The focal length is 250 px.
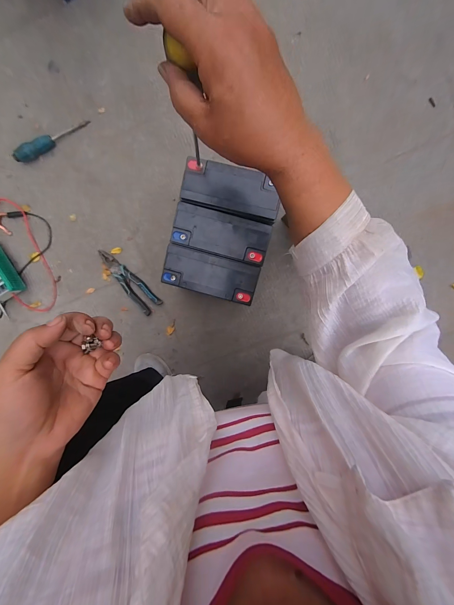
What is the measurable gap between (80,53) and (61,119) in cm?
15.0

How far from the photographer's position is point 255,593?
0.154m

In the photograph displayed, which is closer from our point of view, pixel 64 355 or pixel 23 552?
pixel 23 552

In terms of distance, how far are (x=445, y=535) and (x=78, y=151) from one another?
820 millimetres

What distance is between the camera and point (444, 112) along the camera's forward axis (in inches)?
21.08

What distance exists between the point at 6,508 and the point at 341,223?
0.359 m

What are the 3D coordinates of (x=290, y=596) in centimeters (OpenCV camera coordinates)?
(3.9, 17.8, 15.1)

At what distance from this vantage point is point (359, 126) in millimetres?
562

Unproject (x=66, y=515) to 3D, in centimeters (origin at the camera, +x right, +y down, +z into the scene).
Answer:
(-12.5, 16.7, 19.5)

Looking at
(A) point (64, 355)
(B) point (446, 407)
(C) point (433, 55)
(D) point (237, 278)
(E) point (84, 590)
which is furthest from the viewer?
(C) point (433, 55)

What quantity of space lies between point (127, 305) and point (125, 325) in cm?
5.3

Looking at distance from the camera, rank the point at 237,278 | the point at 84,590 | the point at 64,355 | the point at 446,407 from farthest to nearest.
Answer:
1. the point at 237,278
2. the point at 64,355
3. the point at 446,407
4. the point at 84,590

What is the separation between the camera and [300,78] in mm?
548

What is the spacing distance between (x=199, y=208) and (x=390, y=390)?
1.265 feet

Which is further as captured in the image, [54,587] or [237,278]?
[237,278]

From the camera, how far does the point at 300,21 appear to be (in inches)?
20.90

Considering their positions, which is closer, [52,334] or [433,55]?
[52,334]

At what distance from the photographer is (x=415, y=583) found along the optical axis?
0.392 ft

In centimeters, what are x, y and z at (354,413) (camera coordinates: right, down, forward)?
(10.7, 9.3, 21.0)

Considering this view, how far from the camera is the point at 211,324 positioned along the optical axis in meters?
0.640

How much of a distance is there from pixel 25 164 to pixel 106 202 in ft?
0.695

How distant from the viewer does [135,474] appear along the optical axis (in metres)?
0.225

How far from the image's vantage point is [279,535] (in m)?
0.182
